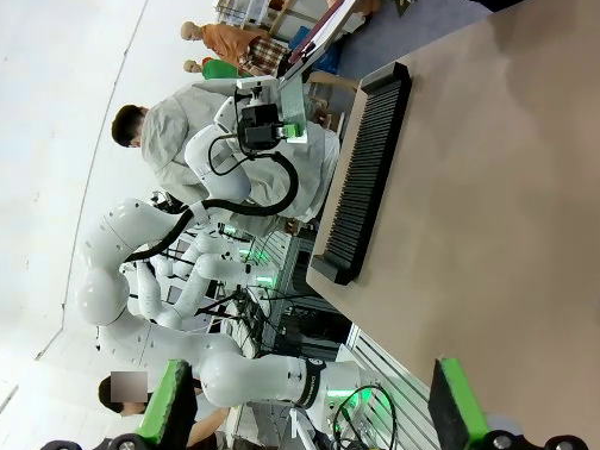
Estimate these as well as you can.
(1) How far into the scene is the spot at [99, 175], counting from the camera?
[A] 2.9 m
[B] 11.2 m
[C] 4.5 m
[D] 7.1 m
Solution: C
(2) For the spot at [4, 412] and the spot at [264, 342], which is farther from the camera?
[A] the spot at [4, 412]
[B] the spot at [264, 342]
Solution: A
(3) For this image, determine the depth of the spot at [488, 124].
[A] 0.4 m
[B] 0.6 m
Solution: B
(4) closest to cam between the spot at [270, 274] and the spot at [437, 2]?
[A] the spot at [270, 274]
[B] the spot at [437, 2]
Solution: A
